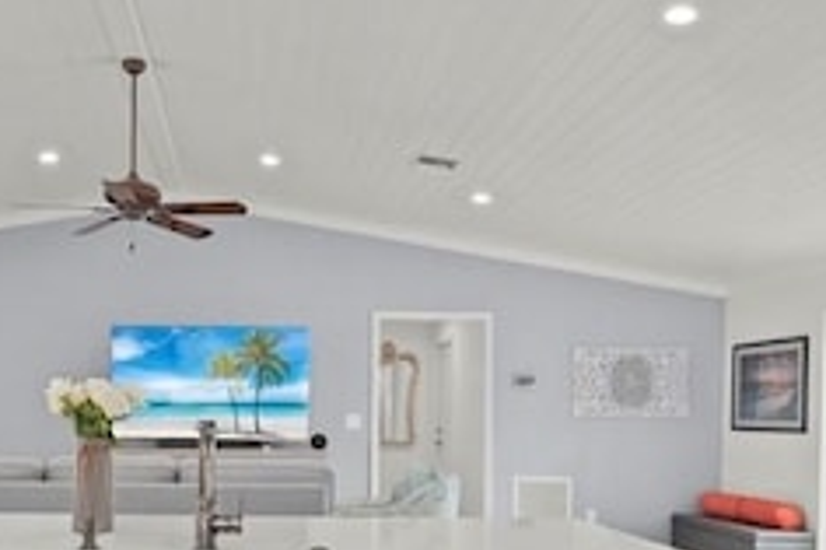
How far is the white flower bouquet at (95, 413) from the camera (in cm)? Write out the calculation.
Endpoints: (47, 400), (143, 405)
True size ≈ 22.4 cm
Apparent size = √((143 − 47)² + (405 − 400)²) = 96 px
Focal length ≈ 1160 px
Distance = focal length × true size ÷ apparent size = 1160 × 22.4 ÷ 96 = 270.7 cm
